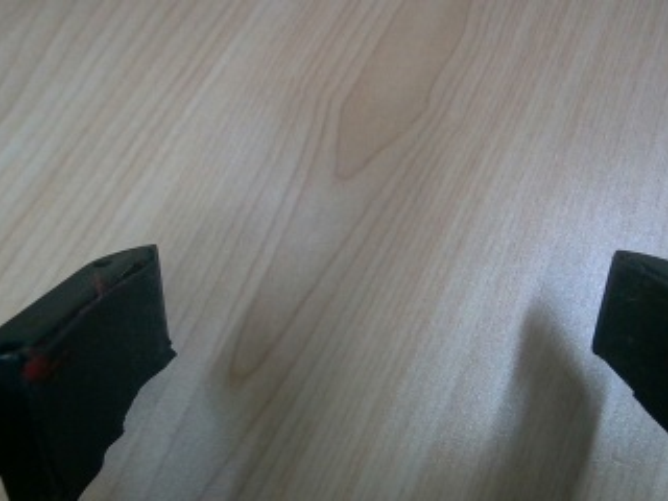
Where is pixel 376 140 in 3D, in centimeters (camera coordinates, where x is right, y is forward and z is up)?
(1.2, 12.8, 3.1)

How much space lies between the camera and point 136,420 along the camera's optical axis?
0.107 meters

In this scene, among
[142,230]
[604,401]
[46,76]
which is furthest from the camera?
[46,76]

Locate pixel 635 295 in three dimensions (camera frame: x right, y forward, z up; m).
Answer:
(0.052, 0.077, -0.008)

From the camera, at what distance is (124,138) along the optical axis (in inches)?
5.38

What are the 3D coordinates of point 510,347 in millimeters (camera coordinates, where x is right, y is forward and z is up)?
(41, 106, -23)

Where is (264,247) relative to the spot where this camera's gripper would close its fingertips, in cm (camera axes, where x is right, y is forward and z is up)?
(-2.9, 0.6, 0.8)

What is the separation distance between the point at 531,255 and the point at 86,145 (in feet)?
0.430

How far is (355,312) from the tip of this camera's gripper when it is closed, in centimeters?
0.9

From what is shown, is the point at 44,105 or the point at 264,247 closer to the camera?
the point at 264,247

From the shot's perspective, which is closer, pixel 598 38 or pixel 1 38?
pixel 598 38

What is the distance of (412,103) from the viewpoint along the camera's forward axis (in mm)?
132

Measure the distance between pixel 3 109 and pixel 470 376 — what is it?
16.2 centimetres

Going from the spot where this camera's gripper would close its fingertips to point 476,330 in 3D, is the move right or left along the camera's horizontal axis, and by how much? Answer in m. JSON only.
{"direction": "right", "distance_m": 0.023}

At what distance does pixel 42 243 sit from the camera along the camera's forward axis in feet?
0.415

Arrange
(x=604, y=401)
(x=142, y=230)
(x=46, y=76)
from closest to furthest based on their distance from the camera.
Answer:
(x=604, y=401)
(x=142, y=230)
(x=46, y=76)

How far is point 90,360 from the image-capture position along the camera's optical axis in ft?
0.222

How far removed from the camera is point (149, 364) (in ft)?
0.277

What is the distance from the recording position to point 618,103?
0.126 meters

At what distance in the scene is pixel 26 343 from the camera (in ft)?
0.189

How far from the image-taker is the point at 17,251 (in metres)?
0.126

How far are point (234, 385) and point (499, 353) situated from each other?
0.063 m

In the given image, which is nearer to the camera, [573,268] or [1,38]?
[573,268]

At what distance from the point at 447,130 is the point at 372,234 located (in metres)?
0.038

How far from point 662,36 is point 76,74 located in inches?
7.18

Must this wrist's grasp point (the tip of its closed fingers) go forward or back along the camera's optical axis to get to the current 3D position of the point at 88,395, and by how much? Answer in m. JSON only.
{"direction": "back", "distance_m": 0.046}

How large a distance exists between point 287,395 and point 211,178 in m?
0.063
